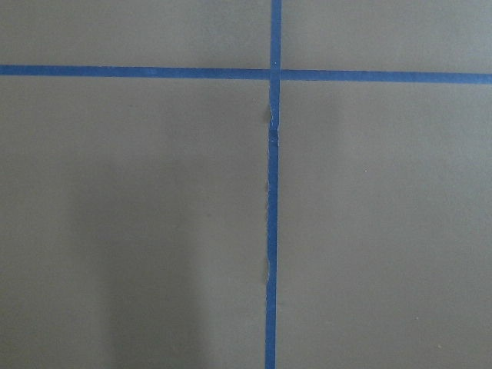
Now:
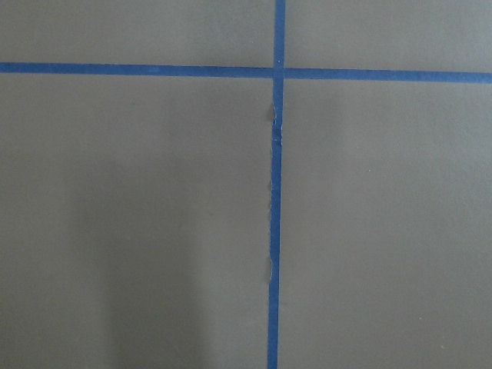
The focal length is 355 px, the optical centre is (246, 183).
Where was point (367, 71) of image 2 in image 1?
[363, 72]
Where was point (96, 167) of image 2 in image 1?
[94, 169]
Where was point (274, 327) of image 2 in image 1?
[272, 327]
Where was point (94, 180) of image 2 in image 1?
[92, 181]
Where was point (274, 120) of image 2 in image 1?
[270, 121]
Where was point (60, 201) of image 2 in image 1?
[58, 203]
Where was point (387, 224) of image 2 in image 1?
[383, 224]
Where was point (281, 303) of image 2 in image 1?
[279, 303]
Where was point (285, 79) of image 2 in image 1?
[281, 81]
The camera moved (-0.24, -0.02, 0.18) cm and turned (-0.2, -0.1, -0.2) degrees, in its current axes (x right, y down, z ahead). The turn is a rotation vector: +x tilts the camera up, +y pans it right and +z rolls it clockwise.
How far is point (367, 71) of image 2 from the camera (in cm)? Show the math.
Match in image 1: (363, 72)
Lens distortion: small
With the camera's turn undone = (363, 72) rotated by (0.2, 0.1, 0.2) degrees = (364, 71)
Disparity in x = 364 − 367 = -3 px, too small to triangulate
Estimated depth ≈ 35.0 cm
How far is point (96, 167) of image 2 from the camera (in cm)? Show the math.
Match in image 1: (94, 169)
Lens distortion: small
With the camera's turn undone = (94, 169) rotated by (0.2, 0.1, 0.2) degrees = (95, 167)
Disparity in x = 95 − 96 = -1 px, too small to triangulate
Estimated depth ≈ 34.6 cm
